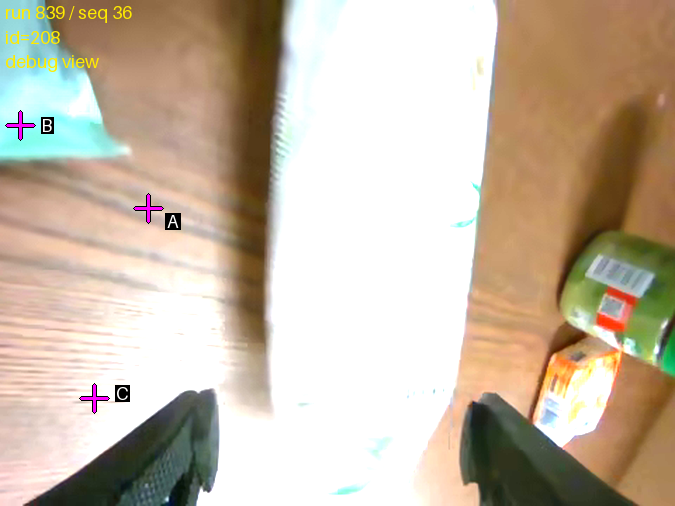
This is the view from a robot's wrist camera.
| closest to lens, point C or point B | point B |
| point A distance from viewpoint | 12 cm |
